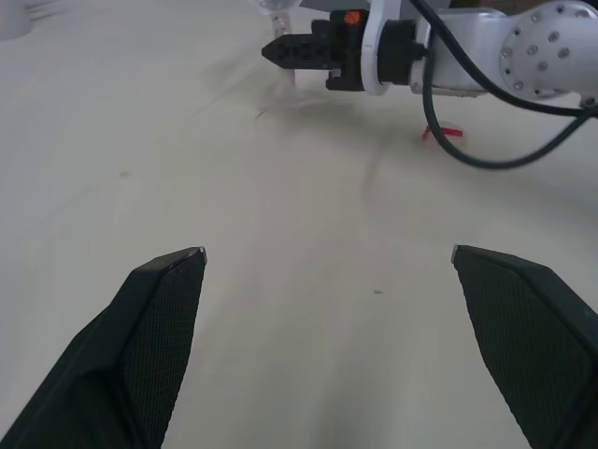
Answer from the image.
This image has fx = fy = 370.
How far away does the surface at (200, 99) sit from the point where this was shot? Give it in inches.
15.0 in
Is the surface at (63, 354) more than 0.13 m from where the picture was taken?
No
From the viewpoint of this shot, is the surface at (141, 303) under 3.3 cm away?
No
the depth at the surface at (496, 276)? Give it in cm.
8.2 cm
